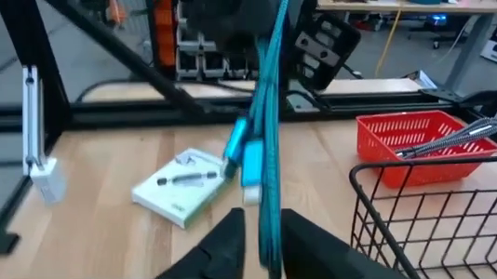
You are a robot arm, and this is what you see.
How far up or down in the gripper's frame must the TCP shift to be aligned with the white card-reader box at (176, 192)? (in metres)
Down 0.099 m
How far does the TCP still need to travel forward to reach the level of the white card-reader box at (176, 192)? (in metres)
0.238 m
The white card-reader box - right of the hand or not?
No
